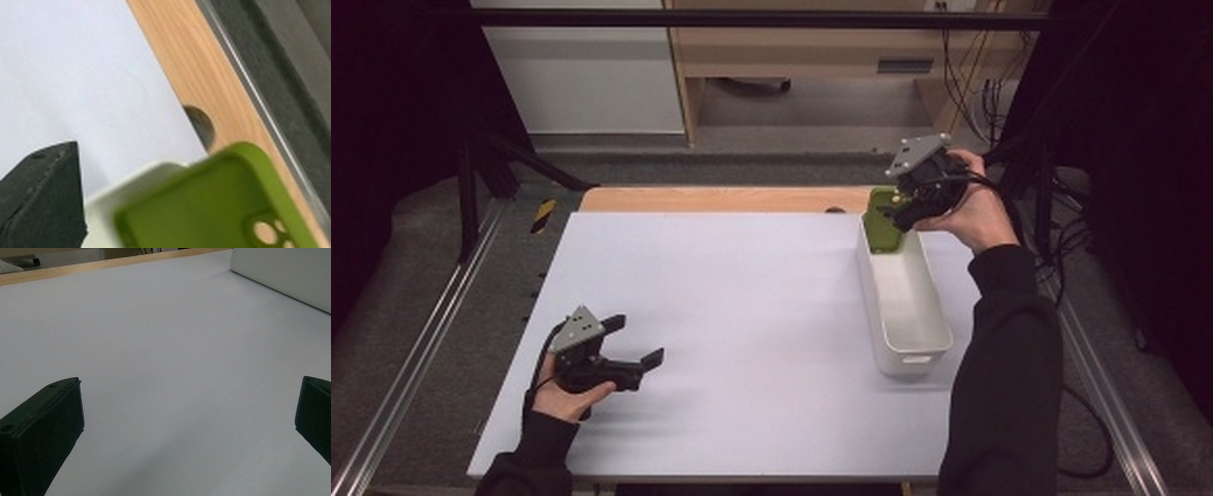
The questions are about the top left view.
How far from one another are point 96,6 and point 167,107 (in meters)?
0.106

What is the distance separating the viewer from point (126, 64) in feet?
1.186

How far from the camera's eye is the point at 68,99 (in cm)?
32.6

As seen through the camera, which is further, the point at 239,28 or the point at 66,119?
the point at 239,28

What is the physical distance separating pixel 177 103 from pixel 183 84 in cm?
4.3

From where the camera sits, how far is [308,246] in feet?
0.609

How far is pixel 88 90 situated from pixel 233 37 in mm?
1110

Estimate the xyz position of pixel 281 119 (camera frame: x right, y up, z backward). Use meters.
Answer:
(0.379, 0.015, -1.345)

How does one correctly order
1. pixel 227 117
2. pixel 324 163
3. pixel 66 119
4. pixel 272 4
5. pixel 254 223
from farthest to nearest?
pixel 272 4 > pixel 324 163 > pixel 227 117 > pixel 66 119 > pixel 254 223

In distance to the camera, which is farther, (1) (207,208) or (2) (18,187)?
(1) (207,208)

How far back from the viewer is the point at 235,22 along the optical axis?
141.3 cm

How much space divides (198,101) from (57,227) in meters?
0.332

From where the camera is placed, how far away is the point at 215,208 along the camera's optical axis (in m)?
0.221

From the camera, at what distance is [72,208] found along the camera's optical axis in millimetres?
90

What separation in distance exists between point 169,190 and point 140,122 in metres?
0.110

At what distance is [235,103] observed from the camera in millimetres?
430

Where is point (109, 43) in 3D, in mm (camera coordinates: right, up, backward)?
(-46, 67, -362)

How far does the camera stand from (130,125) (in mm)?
342

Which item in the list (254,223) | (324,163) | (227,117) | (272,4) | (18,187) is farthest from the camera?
(272,4)

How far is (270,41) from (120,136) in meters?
1.226

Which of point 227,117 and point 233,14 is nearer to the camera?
point 227,117

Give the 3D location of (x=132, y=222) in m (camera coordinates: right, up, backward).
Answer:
(-0.022, -0.068, -0.290)

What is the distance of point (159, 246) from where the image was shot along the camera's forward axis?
27.6 cm
